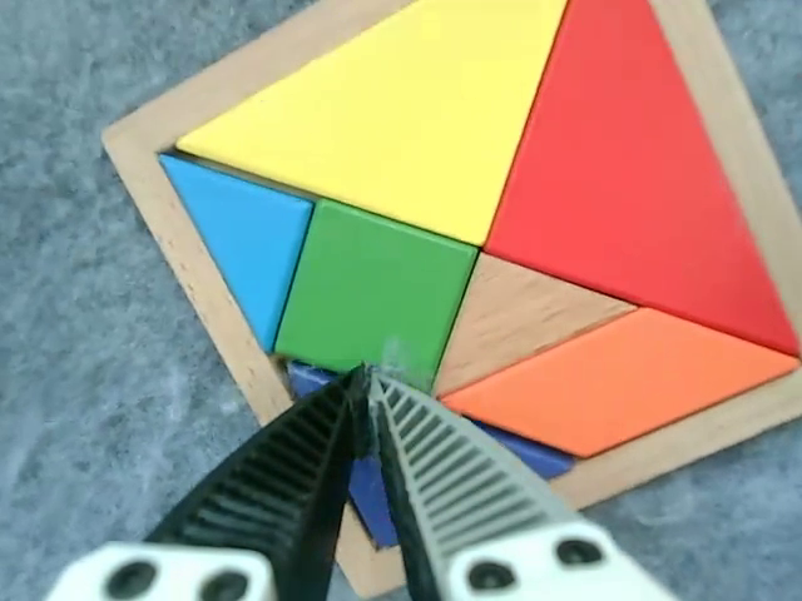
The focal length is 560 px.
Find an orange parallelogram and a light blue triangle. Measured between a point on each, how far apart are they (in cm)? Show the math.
Orange parallelogram: at (622, 374), depth ≈ 12.0 cm
Light blue triangle: at (244, 232), depth ≈ 12.2 cm
Offset in the image plane ≈ 8.6 cm
Depth offset = 12.2 - 12.0 = 0.2 cm
Straight-line distance = √(offset in the image plane² + depth offset²) = √(8.6² + 0.2²) = 8.6 cm
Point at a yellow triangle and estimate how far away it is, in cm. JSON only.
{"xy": [401, 108], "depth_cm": 11.6}
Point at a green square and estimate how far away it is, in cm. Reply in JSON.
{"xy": [371, 289], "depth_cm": 12.1}
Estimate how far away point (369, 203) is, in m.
0.119
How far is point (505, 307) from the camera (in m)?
0.119
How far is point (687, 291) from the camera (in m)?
0.117
